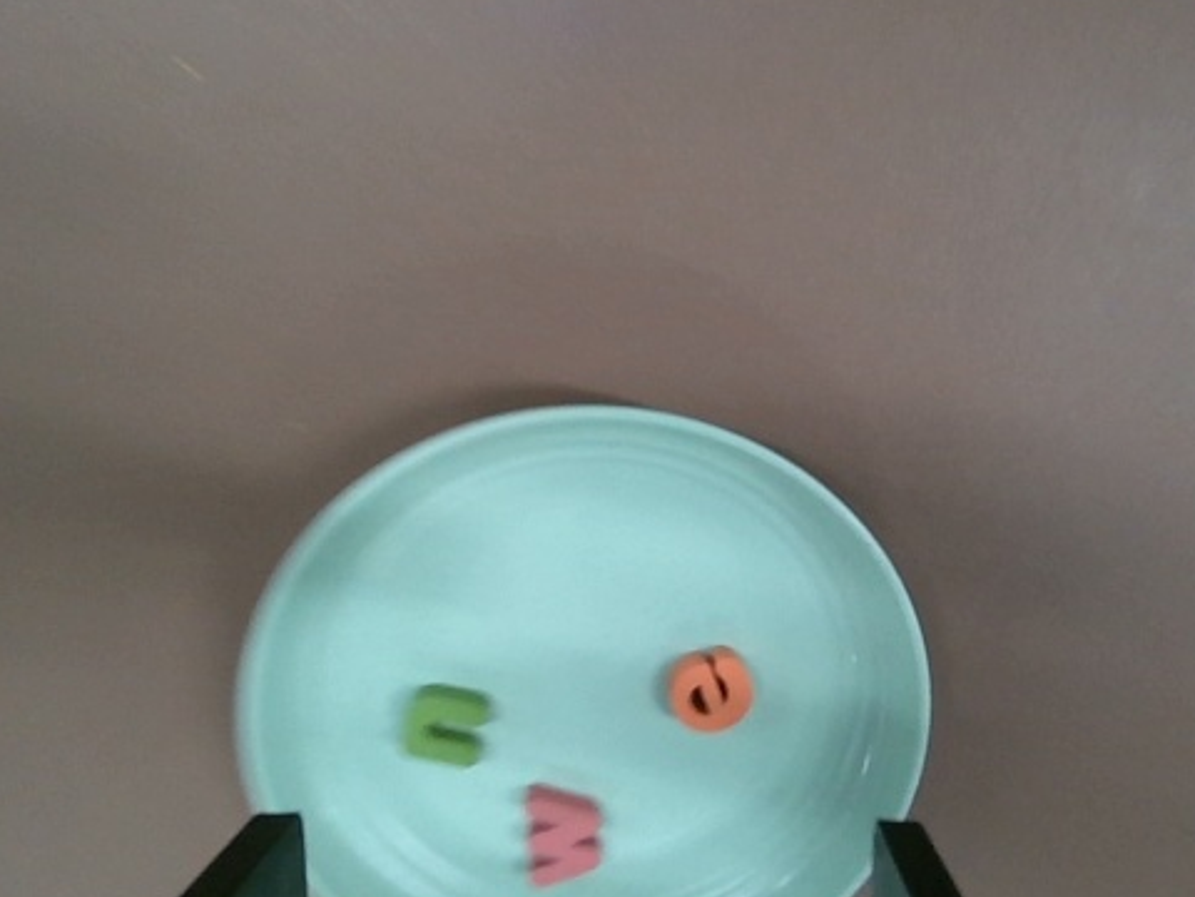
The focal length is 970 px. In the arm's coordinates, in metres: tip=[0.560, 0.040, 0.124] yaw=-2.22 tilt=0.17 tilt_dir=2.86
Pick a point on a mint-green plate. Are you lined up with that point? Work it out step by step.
Mint-green plate: pixel (536, 559)
Where the gripper would land: (592, 572)
Gap right in the image ≈ -0.016 m
Gap up in the image ≈ 0.005 m
Image right, in the arm's axes = (cos(yaw), sin(yaw)) = (cos(-2.22), sin(-2.22)) = (-0.605, -0.797)
Image up, in the arm's axes = (-sin(yaw), cos(yaw)) = (0.797, -0.605)
Move = gap right × image right + gap up × image up = -0.016 × (-0.605, -0.797) + 0.005 × (0.797, -0.605) = (0.014, 0.010) m
New position = tip + move = (0.560, 0.040) + (0.014, 0.010) = (0.574, 0.050) m
Length of the move = √(0.014² + 0.010²) = 0.017 m
Lined up (within 0.02 m)? 0.017 < 0.02, so yes
